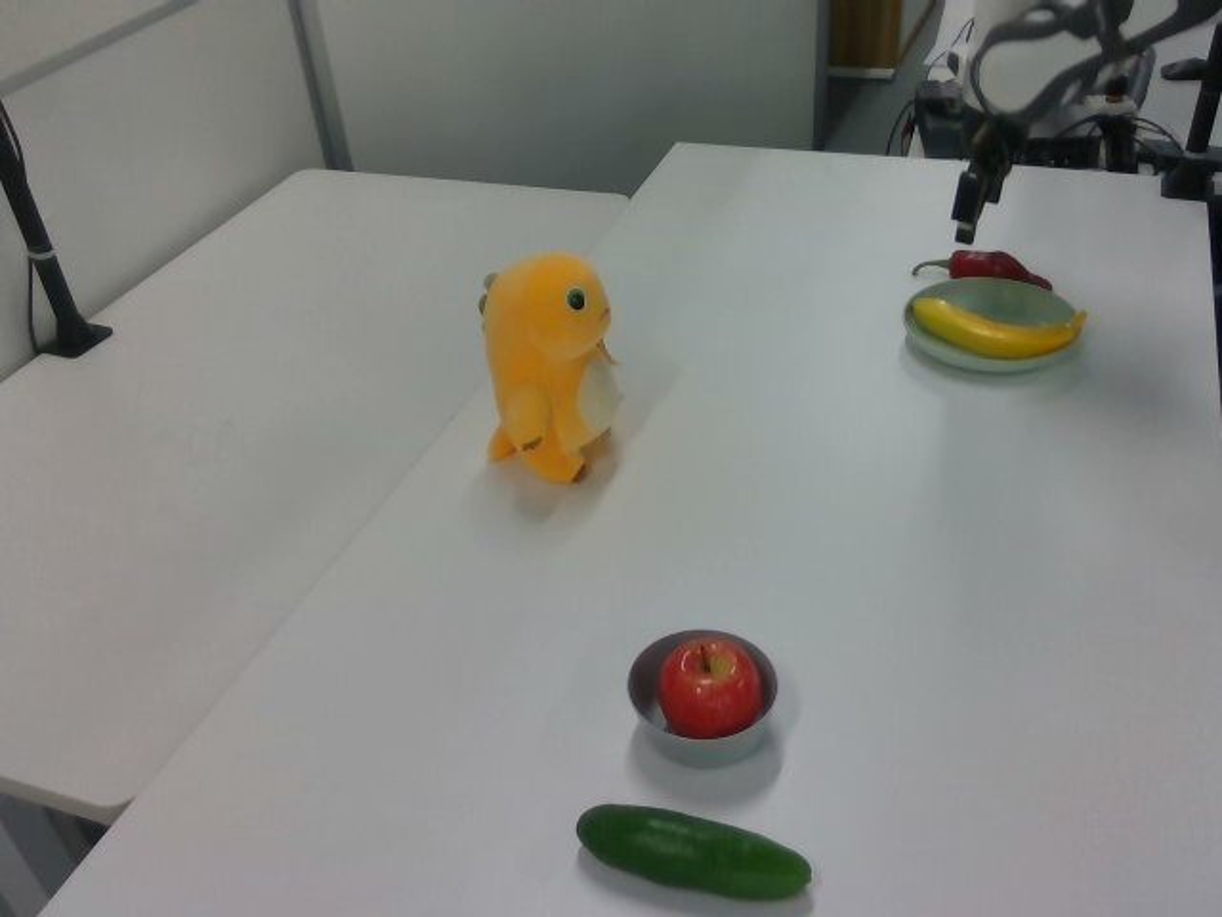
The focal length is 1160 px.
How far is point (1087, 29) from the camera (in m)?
1.054
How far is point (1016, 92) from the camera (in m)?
1.127
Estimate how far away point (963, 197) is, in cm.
133.4
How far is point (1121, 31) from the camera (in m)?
1.033
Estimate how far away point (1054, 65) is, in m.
1.092
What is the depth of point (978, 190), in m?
1.319
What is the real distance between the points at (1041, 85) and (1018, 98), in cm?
2.6
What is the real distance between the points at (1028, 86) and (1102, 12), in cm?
9.7
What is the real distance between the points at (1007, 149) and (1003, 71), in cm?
20.1
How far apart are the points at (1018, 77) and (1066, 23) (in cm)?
6.5
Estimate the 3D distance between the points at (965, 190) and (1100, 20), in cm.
30.1
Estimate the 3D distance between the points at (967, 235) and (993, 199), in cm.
10.0
